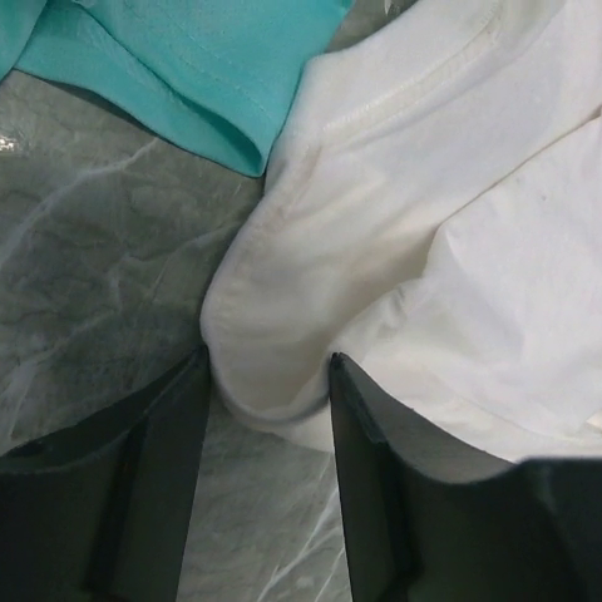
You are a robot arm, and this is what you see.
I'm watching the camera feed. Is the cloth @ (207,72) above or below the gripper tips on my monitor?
above
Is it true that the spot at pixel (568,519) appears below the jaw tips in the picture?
yes
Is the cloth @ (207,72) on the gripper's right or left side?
left
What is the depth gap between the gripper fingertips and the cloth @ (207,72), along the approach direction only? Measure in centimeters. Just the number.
5.2
